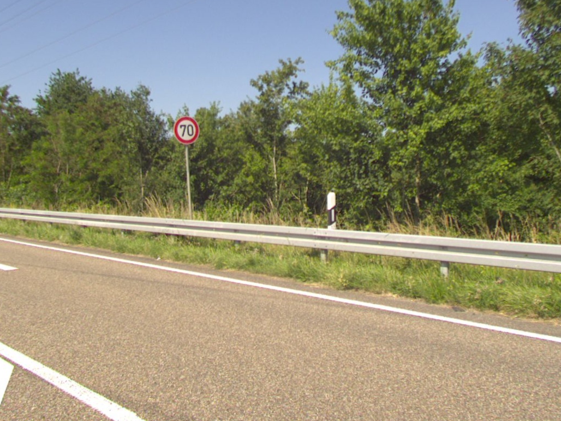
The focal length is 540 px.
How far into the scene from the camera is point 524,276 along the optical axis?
23.9 feet

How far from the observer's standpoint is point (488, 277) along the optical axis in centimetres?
701

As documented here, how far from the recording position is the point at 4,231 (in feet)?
54.3

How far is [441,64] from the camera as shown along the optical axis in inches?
505

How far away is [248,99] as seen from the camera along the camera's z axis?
663 inches

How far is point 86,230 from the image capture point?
1397 centimetres

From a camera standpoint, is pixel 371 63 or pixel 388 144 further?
pixel 371 63

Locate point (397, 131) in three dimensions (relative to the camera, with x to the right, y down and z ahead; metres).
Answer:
(2.51, -1.68, 11.94)

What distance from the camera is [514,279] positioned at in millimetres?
6944

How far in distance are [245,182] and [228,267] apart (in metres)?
13.8

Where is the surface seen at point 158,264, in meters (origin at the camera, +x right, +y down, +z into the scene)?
(-2.30, 0.99, 10.19)

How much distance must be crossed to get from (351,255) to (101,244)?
662cm

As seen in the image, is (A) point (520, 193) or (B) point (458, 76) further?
(A) point (520, 193)

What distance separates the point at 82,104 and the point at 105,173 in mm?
15985

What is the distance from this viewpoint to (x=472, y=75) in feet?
41.0

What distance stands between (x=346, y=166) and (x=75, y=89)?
1408 inches

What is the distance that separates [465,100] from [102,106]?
33070mm

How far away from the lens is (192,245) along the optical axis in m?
11.1

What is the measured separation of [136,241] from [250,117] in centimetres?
713

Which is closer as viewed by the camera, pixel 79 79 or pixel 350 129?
pixel 350 129

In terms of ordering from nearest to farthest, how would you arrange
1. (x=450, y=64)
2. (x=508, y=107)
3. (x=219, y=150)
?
(x=508, y=107) → (x=450, y=64) → (x=219, y=150)

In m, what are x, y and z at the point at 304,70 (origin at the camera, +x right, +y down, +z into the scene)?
(0.76, -4.35, 17.29)

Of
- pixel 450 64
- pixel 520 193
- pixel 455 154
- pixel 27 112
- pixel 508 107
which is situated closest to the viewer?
pixel 508 107
